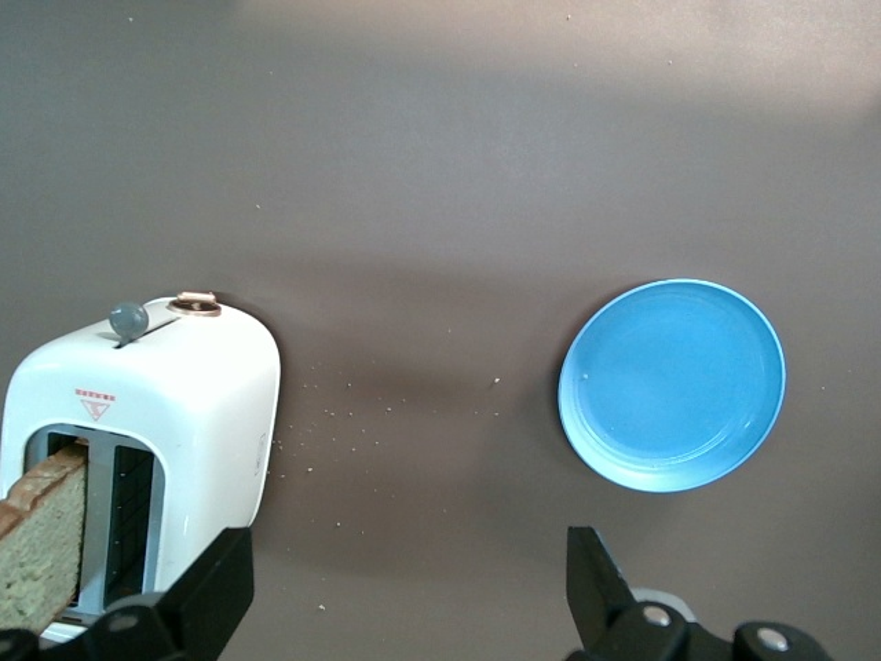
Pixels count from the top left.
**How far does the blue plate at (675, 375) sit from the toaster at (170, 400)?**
40.9 cm.

